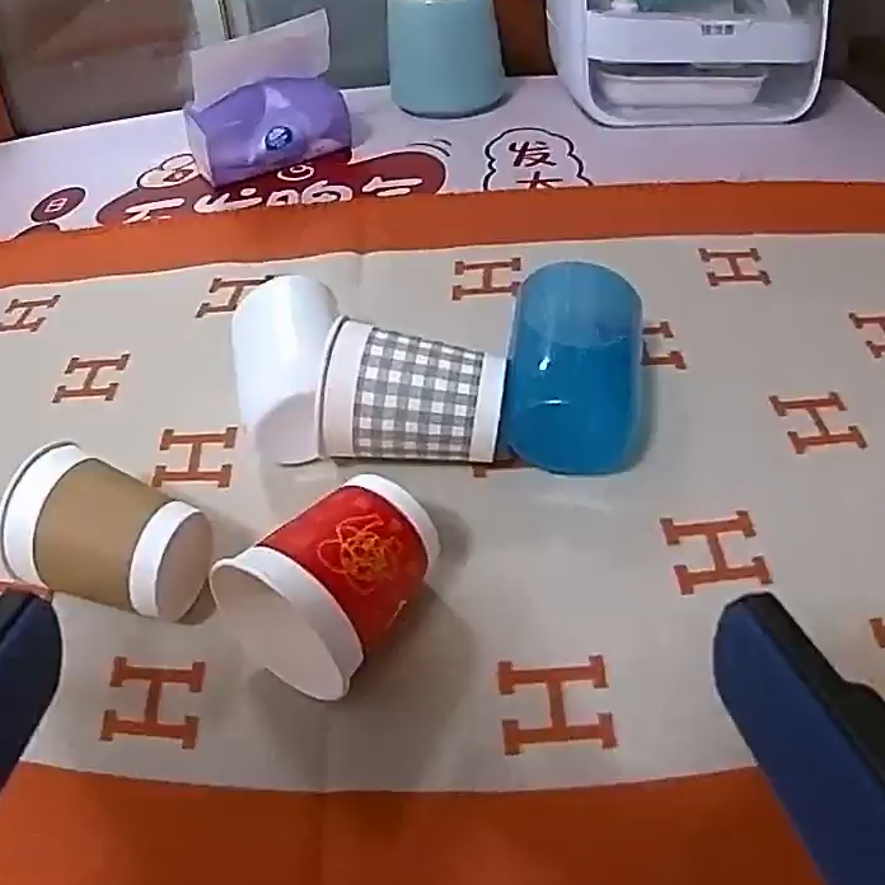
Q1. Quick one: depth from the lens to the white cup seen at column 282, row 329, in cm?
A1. roughly 40.0 cm

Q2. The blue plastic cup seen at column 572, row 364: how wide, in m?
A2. roughly 0.064 m

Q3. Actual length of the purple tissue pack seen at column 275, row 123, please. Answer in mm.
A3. roughly 142 mm

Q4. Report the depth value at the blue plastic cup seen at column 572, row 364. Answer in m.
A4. roughly 0.363 m

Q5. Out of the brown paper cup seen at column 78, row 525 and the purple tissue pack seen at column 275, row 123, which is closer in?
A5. the brown paper cup

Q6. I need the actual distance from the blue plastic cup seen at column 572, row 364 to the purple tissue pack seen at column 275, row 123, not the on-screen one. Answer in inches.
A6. roughly 15.8 in

